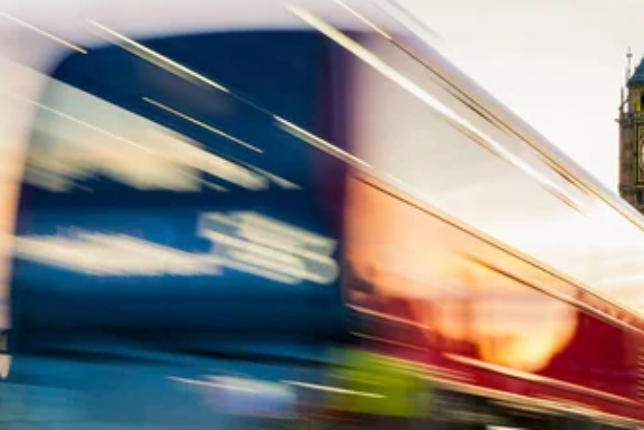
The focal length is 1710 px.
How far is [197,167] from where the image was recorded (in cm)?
816

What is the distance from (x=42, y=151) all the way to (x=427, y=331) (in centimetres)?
225

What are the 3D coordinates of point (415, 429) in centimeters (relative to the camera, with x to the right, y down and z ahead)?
(49, 113, 899)

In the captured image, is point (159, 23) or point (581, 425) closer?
point (159, 23)

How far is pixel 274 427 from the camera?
7806 mm

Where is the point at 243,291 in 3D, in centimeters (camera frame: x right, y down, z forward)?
(-37, 36, 799)

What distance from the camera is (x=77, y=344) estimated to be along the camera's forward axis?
8067mm

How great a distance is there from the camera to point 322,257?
8.05 metres

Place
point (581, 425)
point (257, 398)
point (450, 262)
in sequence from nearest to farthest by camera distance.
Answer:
point (257, 398), point (450, 262), point (581, 425)

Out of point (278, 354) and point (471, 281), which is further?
point (471, 281)

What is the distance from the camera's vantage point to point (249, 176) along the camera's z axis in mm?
8131

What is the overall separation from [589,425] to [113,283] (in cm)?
533

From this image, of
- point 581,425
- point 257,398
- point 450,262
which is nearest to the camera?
point 257,398

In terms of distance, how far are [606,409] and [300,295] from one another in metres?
5.51

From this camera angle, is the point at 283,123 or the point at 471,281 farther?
the point at 471,281

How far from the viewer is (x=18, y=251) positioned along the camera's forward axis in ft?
27.6

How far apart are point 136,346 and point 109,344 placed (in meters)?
0.14

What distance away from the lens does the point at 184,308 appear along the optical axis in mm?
7966

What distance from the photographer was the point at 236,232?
8.08 metres

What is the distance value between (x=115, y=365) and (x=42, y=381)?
1.28 feet

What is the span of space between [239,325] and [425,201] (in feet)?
6.21

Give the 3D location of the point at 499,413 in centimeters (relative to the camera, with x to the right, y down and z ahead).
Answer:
(108, 121, 1037)

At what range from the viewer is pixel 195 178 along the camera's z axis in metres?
8.15
